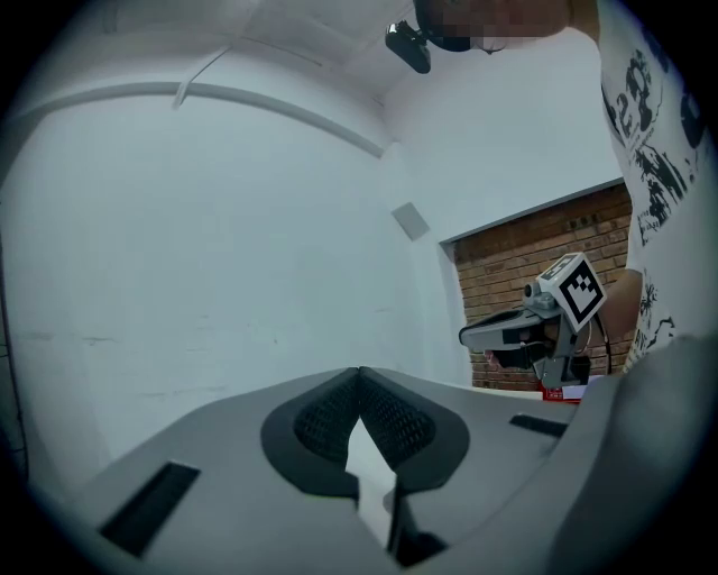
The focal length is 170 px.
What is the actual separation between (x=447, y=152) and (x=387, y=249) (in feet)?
2.781

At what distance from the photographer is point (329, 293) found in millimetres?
719

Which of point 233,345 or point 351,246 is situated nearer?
point 233,345

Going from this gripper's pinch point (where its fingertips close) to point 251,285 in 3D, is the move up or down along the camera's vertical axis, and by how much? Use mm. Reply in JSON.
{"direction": "up", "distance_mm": 47}

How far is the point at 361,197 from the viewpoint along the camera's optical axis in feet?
3.313

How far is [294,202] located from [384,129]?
1492 millimetres

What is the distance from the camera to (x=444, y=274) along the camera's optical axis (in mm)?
1028

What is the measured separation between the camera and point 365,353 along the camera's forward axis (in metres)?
0.750

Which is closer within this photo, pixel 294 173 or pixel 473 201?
pixel 294 173

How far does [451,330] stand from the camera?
0.939 metres

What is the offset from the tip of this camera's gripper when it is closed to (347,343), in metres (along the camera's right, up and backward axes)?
(-0.059, -0.204, -0.600)

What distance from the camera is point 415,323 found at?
101.6 centimetres

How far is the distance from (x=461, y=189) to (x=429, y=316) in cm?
84.4

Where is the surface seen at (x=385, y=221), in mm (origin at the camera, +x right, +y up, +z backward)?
(177, 416, -1086)

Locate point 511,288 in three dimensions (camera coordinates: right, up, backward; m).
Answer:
(0.924, -0.025, -0.824)

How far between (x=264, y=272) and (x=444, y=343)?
1.032 m

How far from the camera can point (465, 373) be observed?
0.948 m

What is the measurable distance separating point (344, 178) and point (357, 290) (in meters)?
0.721

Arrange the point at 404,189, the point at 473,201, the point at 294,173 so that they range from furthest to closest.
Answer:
the point at 404,189 → the point at 473,201 → the point at 294,173

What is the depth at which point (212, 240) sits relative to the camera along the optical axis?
19.03 inches

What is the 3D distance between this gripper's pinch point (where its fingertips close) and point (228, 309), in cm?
57.6

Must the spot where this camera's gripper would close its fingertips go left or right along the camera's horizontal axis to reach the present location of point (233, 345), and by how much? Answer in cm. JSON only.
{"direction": "left", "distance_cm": 41.7}

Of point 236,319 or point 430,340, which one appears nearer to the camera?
point 236,319

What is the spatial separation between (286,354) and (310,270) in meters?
0.345

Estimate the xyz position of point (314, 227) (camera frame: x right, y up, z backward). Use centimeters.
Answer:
(-20.6, 26.4, -75.3)

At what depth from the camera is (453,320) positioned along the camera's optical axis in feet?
3.209

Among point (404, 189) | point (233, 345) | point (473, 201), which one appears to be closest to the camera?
point (233, 345)
